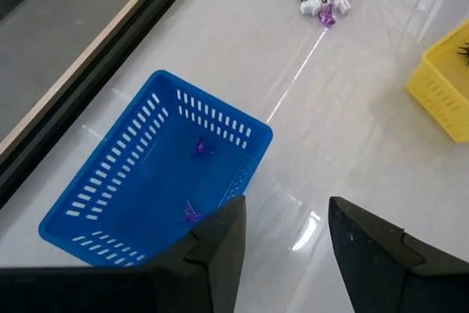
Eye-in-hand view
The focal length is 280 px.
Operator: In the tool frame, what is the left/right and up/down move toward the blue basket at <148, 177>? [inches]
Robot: Left by 4.7 inches / down by 2.0 inches.
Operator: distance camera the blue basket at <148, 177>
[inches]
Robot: 10.4 inches.
